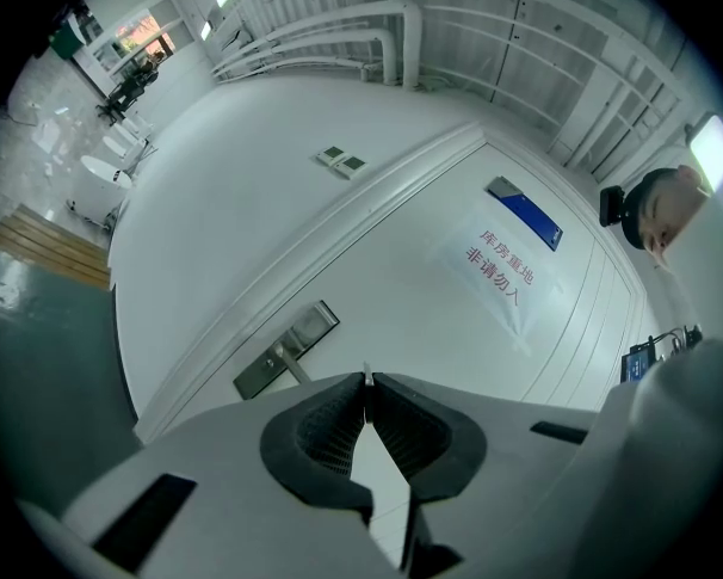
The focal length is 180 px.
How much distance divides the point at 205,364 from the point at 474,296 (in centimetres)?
74.0

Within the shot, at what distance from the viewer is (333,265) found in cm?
44.7

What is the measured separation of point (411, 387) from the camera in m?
0.083

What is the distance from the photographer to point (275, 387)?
38.9 centimetres

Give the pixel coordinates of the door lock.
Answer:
(285, 351)

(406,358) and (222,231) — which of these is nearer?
(406,358)

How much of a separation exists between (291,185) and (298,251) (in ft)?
0.942

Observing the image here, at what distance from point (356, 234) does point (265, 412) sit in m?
0.441

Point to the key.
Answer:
[368, 374]

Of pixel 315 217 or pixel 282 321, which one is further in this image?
pixel 315 217

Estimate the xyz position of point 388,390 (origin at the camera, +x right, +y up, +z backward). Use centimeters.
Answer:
(1.4, -5.3, -8.6)

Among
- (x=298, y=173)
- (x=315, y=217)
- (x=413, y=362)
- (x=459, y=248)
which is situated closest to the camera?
(x=413, y=362)

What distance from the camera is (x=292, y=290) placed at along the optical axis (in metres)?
0.437

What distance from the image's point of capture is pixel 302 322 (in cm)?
40.8

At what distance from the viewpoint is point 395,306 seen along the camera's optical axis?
0.403 metres

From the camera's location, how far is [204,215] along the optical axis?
589 millimetres

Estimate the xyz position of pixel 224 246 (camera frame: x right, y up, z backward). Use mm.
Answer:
(-460, 144, -519)

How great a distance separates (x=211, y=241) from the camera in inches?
21.17

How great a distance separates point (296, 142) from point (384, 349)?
0.858 metres
